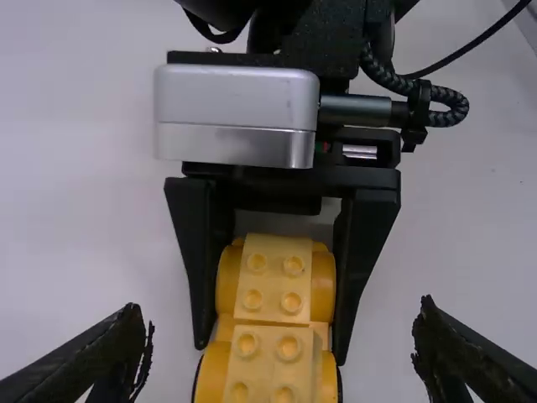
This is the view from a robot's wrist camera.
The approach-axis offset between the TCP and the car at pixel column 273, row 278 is 0.045 meters.
